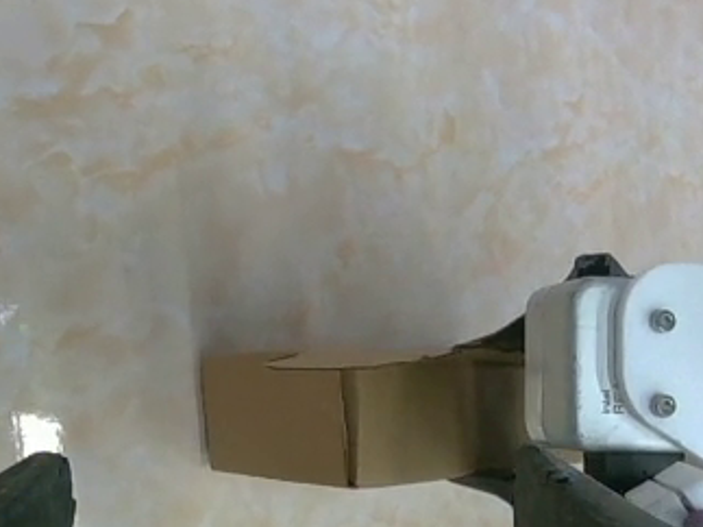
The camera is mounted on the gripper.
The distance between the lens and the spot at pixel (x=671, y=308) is 8.1 in.
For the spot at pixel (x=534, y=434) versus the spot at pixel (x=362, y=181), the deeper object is the spot at pixel (x=362, y=181).
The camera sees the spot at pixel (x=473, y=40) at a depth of 20.9 in.
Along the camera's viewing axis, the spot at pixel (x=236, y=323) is 15.3 in out.
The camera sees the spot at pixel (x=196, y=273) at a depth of 14.8 in.
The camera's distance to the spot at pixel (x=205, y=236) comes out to 15.0 in.
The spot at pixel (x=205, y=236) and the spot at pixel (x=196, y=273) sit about 0.7 in from each other.
